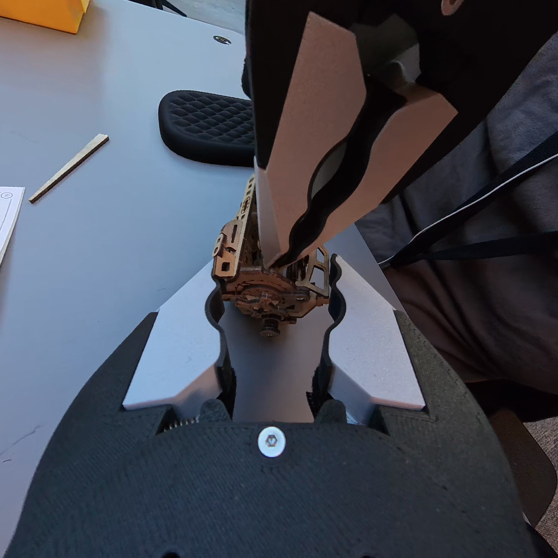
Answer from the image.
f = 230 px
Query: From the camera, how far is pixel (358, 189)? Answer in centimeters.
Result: 9.8 cm from the camera.
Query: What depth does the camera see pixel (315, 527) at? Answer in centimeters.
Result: It's 4.0 cm away.
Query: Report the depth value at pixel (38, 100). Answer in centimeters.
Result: About 23.8 cm from the camera.
